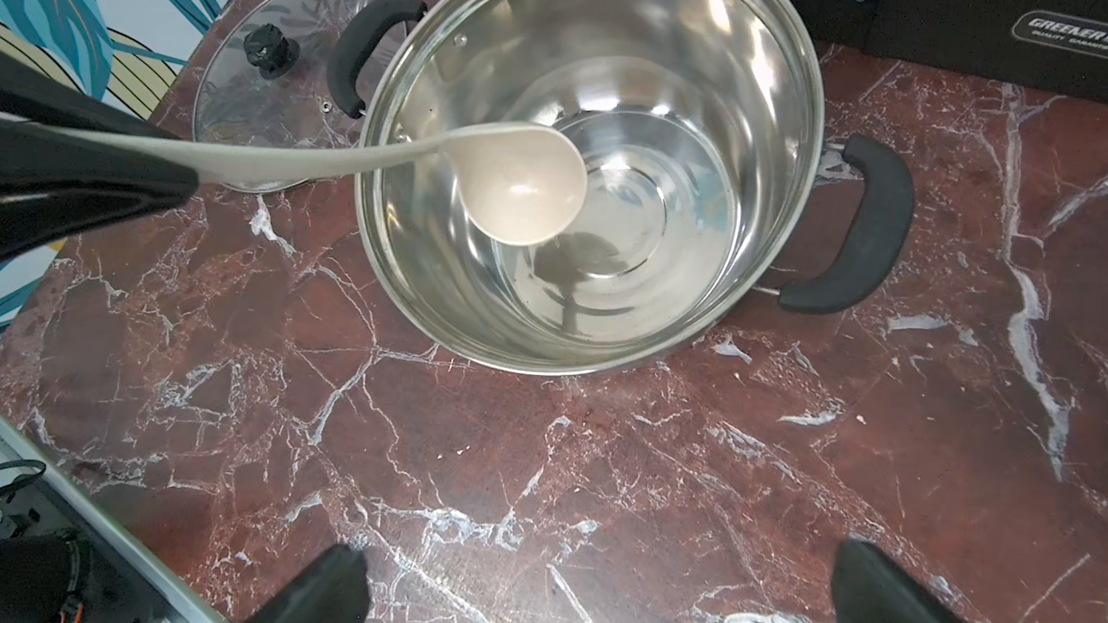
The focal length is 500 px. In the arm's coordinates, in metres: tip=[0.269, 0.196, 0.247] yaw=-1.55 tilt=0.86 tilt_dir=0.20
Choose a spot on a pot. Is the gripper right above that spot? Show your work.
Pot: pixel (622, 36)
Where the gripper would land: (673, 517)
Offset right in the picture ≈ -0.013 m
Offset up in the picture ≈ 0.284 m
Picture right, in the arm's axes = (cos(yaw), sin(yaw)) = (cos(-1.55), sin(-1.55)) = (0.021, -1.000)
Picture up, in the arm's axes = (-sin(yaw), cos(yaw)) = (1.000, 0.021)
Move = offset right * picture right + offset up * picture up = -0.013 * (0.021, -1.000) + 0.284 * (1.000, 0.021) = (0.284, 0.019) m
Goal = tip + move = (0.269, 0.196) + (0.284, 0.019) = (0.553, 0.215) m
Distance to move = sqrt(0.284^2 + 0.019^2) = 0.285 m
Lined up (within 0.02 m)? 0.285 >= 0.02, so no
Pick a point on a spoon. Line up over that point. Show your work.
Spoon: pixel (519, 165)
Where the gripper would land: (673, 517)
Offset right in the picture ≈ -0.080 m
Offset up in the picture ≈ 0.193 m
Picture right, in the arm's axes = (cos(yaw), sin(yaw)) = (cos(-1.55), sin(-1.55)) = (0.021, -1.000)
Picture up, in the arm's axes = (-sin(yaw), cos(yaw)) = (1.000, 0.021)
Move = offset right * picture right + offset up * picture up = -0.080 * (0.021, -1.000) + 0.193 * (1.000, 0.021) = (0.191, 0.084) m
Goal = tip + move = (0.269, 0.196) + (0.191, 0.084) = (0.460, 0.280) m
Distance to move = sqrt(0.191^2 + 0.084^2) = 0.209 m
Lined up before the move (within 0.02 m)? 0.209 >= 0.02, so no
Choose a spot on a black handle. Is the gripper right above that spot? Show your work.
Black handle: pixel (854, 276)
Where the gripper would land: (673, 517)
Offset right in the picture ≈ 0.089 m
Offset up in the picture ≈ 0.092 m
Picture right, in the arm's axes = (cos(yaw), sin(yaw)) = (cos(-1.55), sin(-1.55)) = (0.021, -1.000)
Picture up, in the arm's axes = (-sin(yaw), cos(yaw)) = (1.000, 0.021)
Move = offset right * picture right + offset up * picture up = 0.089 * (0.021, -1.000) + 0.092 * (1.000, 0.021) = (0.094, -0.087) m
Goal = tip + move = (0.269, 0.196) + (0.094, -0.087) = (0.363, 0.109) m
Distance to move = sqrt(0.094^2 + (-0.087)^2) = 0.128 m
Lined up (within 0.02 m)? 0.128 >= 0.02, so no
